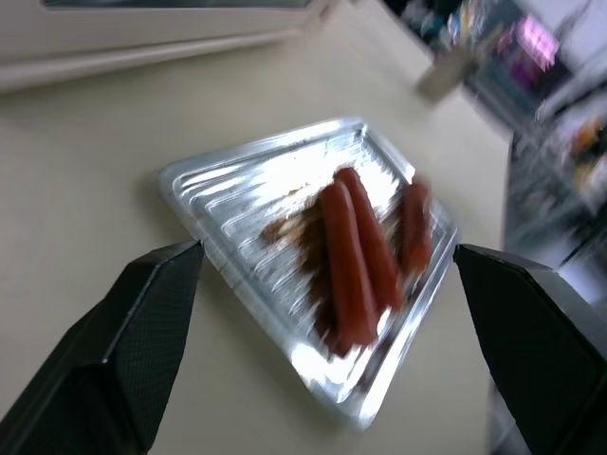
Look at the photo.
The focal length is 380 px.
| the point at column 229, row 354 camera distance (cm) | 14 |
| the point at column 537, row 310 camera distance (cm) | 7 |
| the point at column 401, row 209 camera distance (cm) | 28 |
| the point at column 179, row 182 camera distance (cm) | 17 |
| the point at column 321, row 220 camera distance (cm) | 21 |
